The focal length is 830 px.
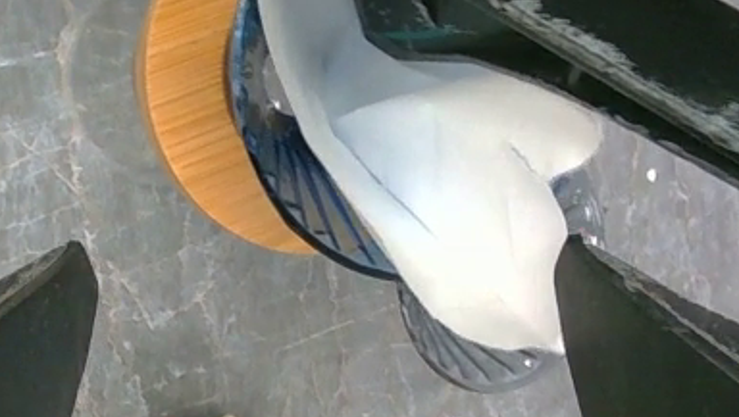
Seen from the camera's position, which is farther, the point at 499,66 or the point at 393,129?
the point at 393,129

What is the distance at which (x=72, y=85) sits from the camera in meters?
0.33

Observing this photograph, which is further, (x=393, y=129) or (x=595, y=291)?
(x=393, y=129)

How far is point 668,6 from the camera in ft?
0.41

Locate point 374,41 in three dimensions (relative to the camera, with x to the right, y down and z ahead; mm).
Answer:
(1, -40, 196)

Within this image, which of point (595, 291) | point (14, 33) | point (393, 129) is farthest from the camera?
point (14, 33)

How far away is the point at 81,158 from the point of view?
337 mm

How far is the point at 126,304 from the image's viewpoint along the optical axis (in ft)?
1.16

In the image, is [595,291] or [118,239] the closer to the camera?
[595,291]

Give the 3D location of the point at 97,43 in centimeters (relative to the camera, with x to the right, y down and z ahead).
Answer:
(-11.3, -6.8, 33.5)

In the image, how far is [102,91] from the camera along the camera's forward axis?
1.110 ft

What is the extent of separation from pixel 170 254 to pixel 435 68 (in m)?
0.21

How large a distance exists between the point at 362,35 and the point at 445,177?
0.04 metres

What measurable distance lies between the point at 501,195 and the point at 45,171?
22.2 cm

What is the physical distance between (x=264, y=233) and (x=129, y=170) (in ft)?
0.48

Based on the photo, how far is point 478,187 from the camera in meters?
0.18

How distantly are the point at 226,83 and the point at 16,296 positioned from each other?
109mm

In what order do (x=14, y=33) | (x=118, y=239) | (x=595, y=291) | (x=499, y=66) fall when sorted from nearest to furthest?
(x=595, y=291) < (x=499, y=66) < (x=14, y=33) < (x=118, y=239)

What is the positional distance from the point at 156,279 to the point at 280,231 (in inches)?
5.95

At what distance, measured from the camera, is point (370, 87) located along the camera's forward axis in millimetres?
189

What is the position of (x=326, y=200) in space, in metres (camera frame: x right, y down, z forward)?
(-0.011, -0.002, 0.200)

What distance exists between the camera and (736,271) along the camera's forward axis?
562 mm

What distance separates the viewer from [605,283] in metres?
0.13
